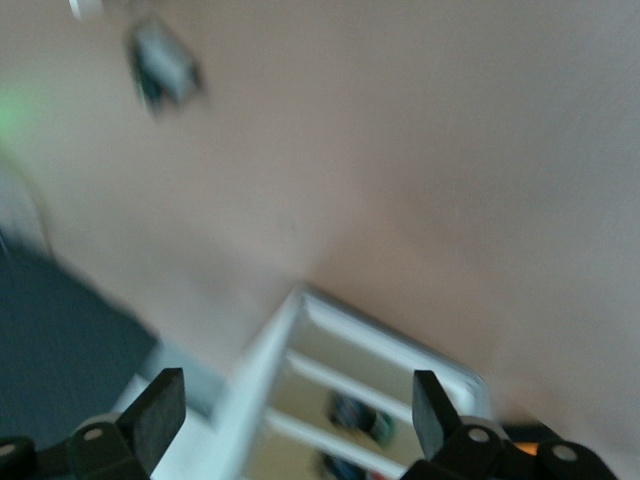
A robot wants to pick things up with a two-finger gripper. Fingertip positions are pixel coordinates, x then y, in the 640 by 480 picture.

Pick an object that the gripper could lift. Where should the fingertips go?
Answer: [[130, 50], [203, 97]]

